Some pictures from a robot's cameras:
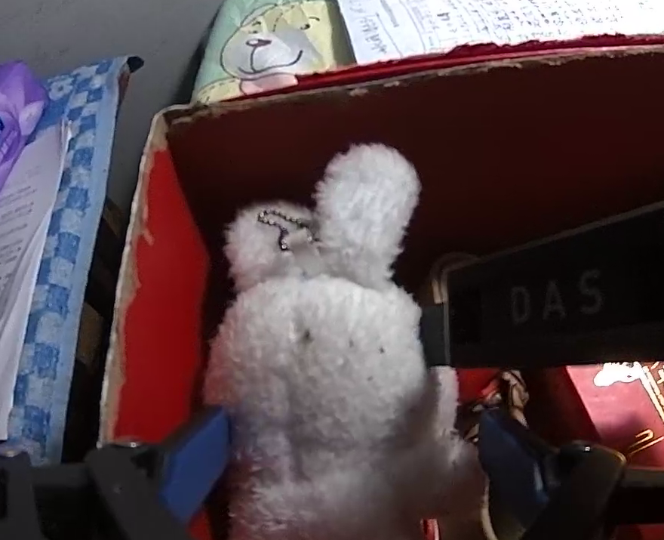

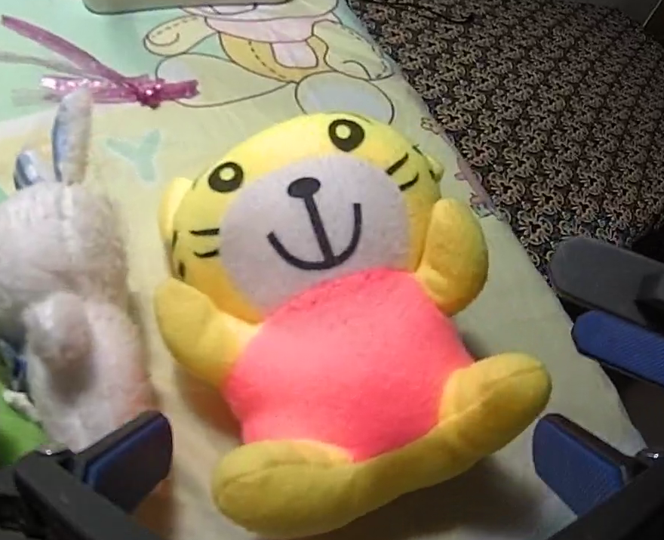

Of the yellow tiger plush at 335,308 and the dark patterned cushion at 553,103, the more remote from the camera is the dark patterned cushion.
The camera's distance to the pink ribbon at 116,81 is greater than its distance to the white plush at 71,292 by 146 millimeters.
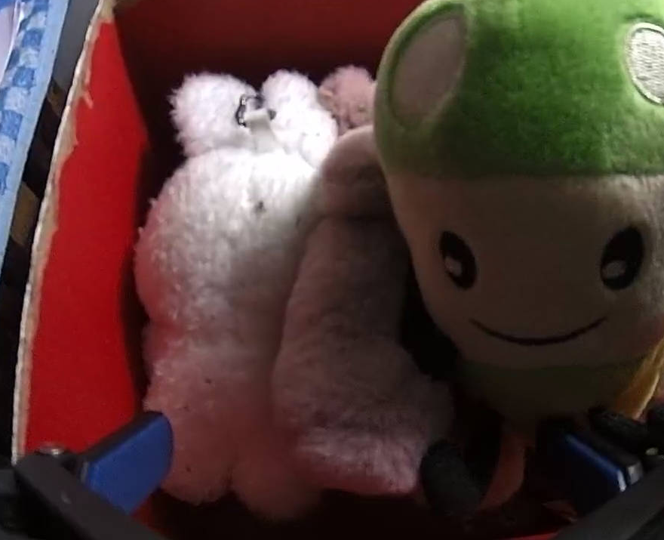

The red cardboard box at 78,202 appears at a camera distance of 150 millimeters.
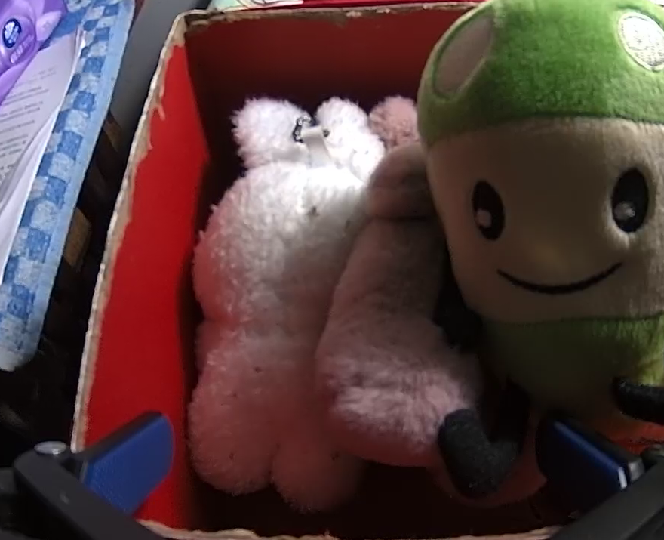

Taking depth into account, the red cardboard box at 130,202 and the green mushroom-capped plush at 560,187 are 117 millimeters apart.
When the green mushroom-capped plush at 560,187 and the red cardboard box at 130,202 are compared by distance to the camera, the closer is the green mushroom-capped plush.
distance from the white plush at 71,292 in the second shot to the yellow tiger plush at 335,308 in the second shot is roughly 95 millimeters
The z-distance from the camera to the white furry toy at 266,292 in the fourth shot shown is 178 millimeters.
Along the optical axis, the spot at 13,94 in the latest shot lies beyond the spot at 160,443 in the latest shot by 302 millimeters.
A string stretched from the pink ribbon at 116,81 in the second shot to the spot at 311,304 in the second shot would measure 226 millimeters.
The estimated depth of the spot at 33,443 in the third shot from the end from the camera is 168 millimeters.
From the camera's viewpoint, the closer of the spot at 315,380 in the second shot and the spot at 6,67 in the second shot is the spot at 315,380 in the second shot.
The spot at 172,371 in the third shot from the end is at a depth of 243 millimeters.
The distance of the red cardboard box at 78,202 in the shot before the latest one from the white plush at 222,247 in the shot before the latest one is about 45 millimeters.
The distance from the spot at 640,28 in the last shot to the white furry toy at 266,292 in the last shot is 131 millimeters.
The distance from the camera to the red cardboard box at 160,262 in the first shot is 166 millimeters.
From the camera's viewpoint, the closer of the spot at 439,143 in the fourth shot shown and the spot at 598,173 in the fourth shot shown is the spot at 598,173 in the fourth shot shown.
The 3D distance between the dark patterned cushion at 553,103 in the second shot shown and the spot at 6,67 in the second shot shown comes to 611 millimeters.
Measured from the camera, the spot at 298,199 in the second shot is 211 millimeters away.
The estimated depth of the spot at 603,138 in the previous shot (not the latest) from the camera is 83 millimeters.
